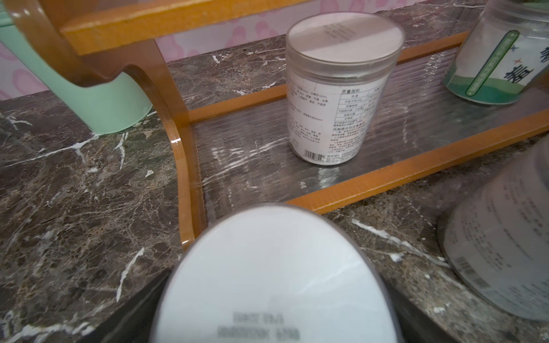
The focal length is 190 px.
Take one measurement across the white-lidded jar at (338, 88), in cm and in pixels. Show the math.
Real size ≈ 7.3 cm
Edges: (287, 88), (383, 88)
Apparent size = 383 - 287 = 96 px
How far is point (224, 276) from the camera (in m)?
0.072
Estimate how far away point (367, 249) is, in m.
0.167
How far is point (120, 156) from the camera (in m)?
0.263
